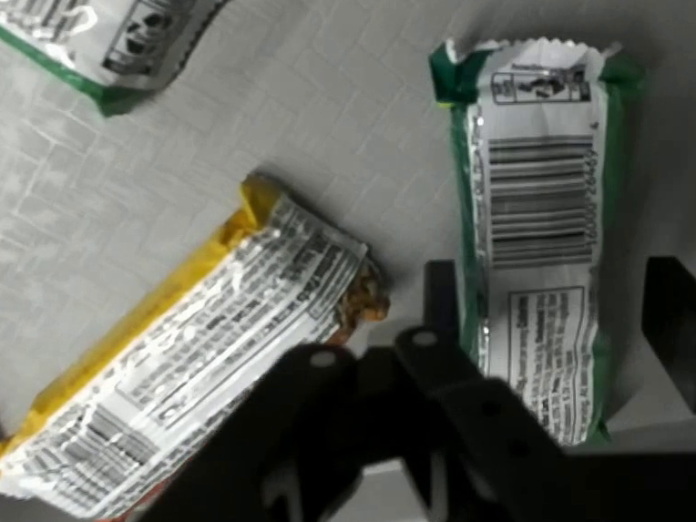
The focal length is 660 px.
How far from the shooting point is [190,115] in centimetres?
17.7

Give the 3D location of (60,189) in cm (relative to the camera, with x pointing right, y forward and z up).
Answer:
(-7.6, 18.8, 2.0)

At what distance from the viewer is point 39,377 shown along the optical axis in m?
0.213

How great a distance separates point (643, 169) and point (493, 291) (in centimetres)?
5.8

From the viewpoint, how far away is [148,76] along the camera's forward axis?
163 mm

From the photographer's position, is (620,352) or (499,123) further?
(620,352)

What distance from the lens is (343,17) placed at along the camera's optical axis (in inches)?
6.49

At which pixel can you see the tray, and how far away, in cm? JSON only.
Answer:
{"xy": [353, 89], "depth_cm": 17.2}

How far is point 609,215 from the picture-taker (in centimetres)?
15.7

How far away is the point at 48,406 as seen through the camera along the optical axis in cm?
19.0

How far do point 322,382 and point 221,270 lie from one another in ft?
0.207

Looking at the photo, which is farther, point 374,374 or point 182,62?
point 182,62

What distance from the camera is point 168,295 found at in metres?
0.177

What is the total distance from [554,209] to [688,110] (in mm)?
52

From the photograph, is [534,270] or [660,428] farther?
[660,428]

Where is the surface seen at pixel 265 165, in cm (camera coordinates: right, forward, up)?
(-2.2, 18.1, 2.6)

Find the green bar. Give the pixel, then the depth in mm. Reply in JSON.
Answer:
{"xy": [537, 198], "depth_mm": 154}

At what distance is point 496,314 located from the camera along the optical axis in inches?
6.49
